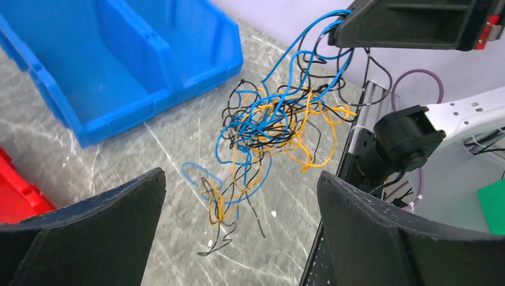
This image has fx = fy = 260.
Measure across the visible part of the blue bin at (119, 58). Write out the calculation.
Real span ≈ 30.9 cm
Opposite edges: (30, 73), (237, 73)
Span in the image = 237 - 30 = 207 px
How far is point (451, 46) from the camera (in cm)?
16.5
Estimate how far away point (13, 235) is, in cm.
5.4
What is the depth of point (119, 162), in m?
0.373
